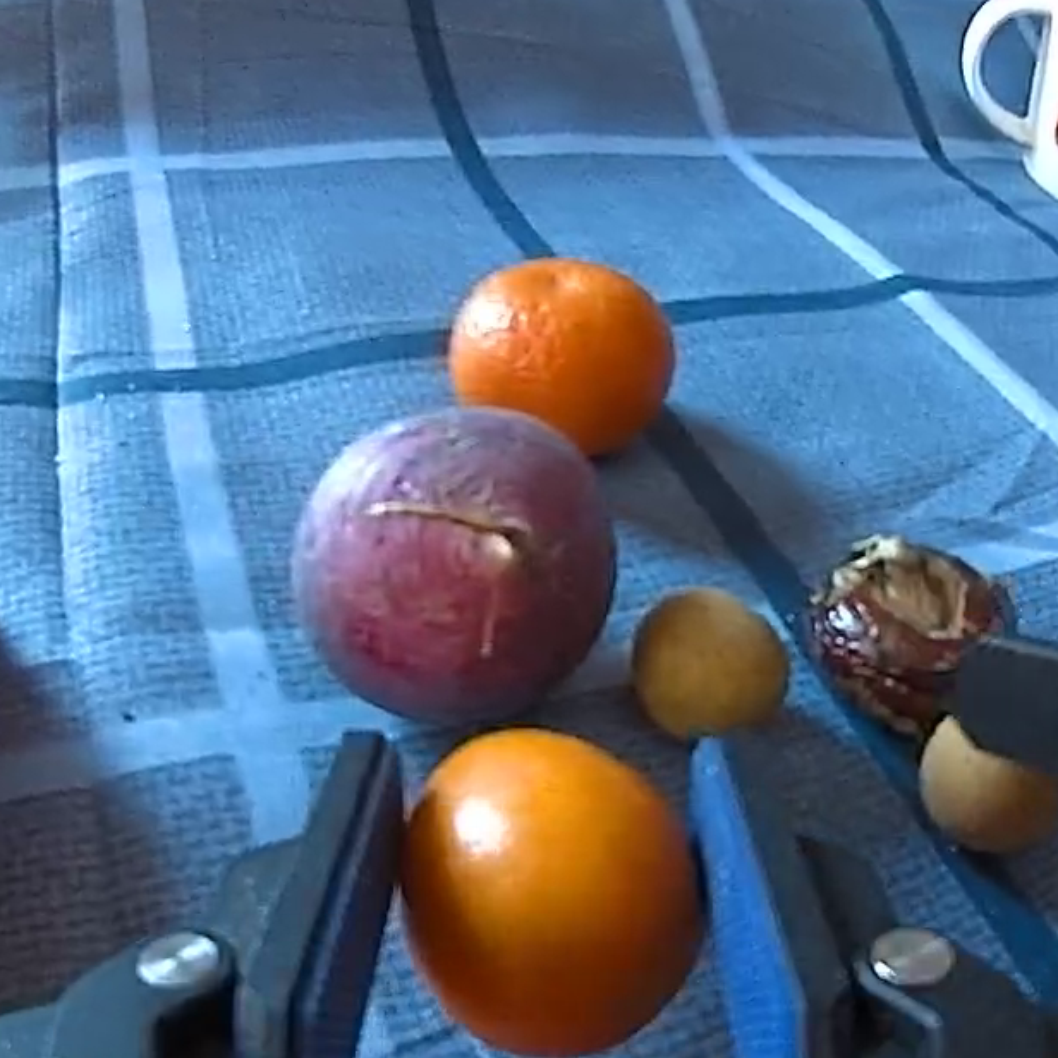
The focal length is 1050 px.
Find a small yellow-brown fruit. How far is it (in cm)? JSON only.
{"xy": [708, 665], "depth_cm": 16.5}
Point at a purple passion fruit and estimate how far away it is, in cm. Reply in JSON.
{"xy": [452, 567], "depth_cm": 14.3}
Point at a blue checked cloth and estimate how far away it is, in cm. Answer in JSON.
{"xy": [232, 215], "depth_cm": 28.4}
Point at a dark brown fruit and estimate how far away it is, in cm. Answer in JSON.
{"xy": [902, 627], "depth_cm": 17.5}
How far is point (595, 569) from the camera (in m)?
0.157
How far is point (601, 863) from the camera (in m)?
0.104
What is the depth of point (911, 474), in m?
0.238
